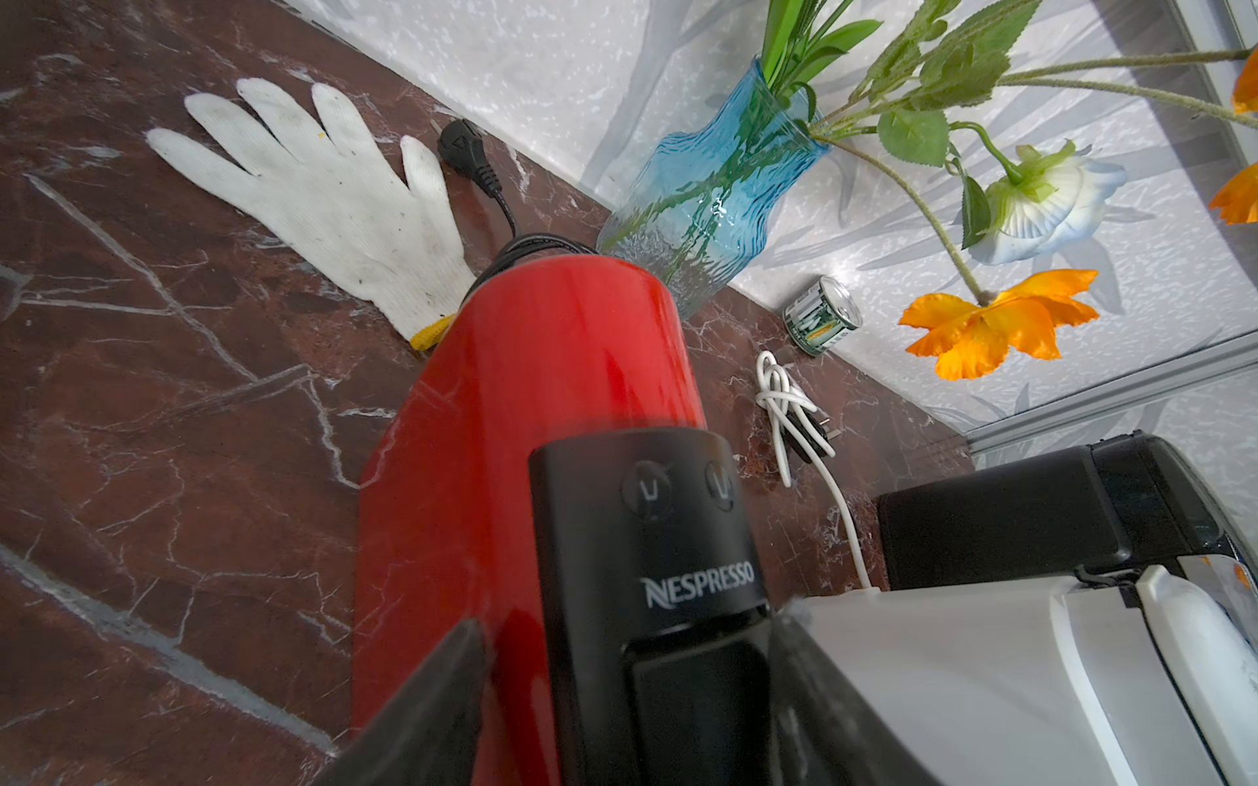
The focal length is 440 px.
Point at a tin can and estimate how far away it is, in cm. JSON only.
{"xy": [823, 315], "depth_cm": 54.1}
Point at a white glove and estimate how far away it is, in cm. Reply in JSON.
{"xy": [316, 184], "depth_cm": 29.8}
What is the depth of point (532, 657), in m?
0.08
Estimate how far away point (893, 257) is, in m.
0.55
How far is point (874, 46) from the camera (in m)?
0.38
